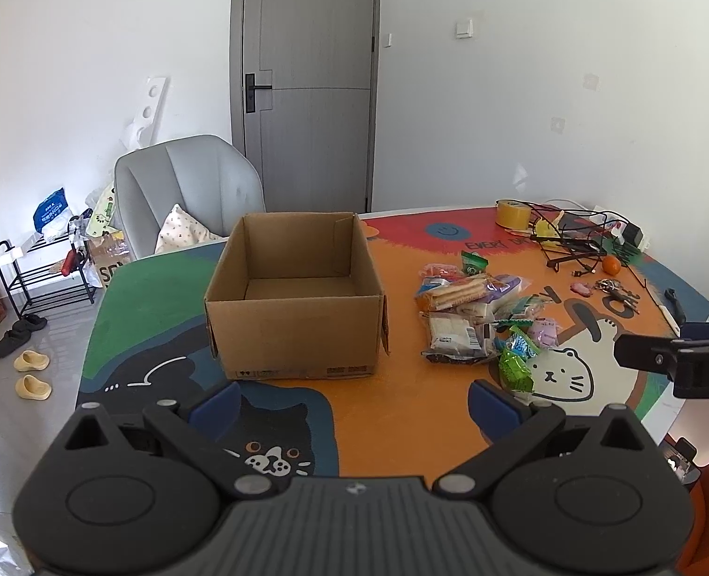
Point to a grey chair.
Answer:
[187,193]

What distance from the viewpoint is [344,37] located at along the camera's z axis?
1645 mm

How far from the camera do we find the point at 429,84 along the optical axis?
143.1cm

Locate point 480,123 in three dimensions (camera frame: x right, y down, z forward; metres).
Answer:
(0.495, -0.657, 1.209)

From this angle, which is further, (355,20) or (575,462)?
(355,20)

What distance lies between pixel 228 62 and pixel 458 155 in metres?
1.287

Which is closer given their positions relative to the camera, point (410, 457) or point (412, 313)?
point (410, 457)

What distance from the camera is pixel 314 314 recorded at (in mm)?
281

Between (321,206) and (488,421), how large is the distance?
2.153m

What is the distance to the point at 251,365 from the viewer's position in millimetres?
306

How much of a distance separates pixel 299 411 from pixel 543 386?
255mm

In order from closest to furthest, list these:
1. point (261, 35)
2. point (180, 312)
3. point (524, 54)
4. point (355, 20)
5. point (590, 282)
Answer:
point (180, 312), point (590, 282), point (524, 54), point (261, 35), point (355, 20)

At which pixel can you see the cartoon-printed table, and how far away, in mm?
(397, 417), 297 mm

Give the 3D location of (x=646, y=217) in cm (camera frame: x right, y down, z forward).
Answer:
(78.2, -19.7, 67.6)

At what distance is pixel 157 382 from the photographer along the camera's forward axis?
314 mm

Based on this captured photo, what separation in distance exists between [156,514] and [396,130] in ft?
6.558

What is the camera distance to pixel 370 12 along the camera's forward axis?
1.602 metres

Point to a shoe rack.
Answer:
[37,272]

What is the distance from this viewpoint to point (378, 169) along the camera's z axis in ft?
6.861

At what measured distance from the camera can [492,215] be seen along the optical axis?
0.780 m
